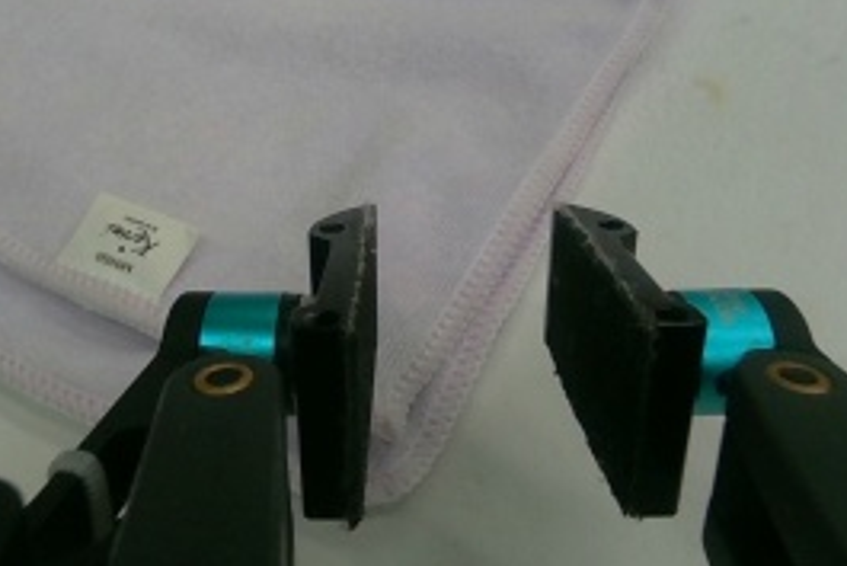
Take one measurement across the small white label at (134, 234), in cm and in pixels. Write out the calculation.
True size ~ 2.1 cm
Opposite edges: (111, 283), (148, 208)
Size in the image = sqrt((148 - 111)**2 + (283 - 208)**2) = 84 px
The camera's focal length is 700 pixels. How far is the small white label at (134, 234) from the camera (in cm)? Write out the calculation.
Depth = focal length * true size / size in the image = 700 * 2.1 / 84 = 17.5 cm
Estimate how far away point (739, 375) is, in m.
0.068
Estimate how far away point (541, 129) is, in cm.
17.9
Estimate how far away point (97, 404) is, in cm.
14.0
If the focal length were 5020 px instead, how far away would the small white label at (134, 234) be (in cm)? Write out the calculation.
Depth = focal length * true size / size in the image = 5020 * 2.1 / 84 = 125.5 cm
